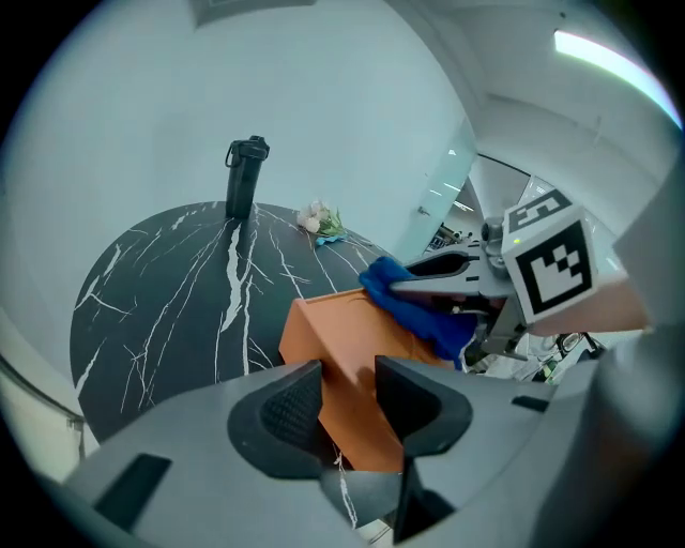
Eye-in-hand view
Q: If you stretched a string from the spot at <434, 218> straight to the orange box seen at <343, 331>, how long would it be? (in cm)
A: 247cm
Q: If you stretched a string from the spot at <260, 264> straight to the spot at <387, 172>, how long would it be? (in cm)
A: 151cm
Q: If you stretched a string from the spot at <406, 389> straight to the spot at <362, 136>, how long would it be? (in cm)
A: 147cm
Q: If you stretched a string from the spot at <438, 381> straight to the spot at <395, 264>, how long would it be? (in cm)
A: 14cm
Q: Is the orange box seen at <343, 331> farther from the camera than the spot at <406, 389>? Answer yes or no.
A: yes
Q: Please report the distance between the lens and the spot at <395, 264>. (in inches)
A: 7in
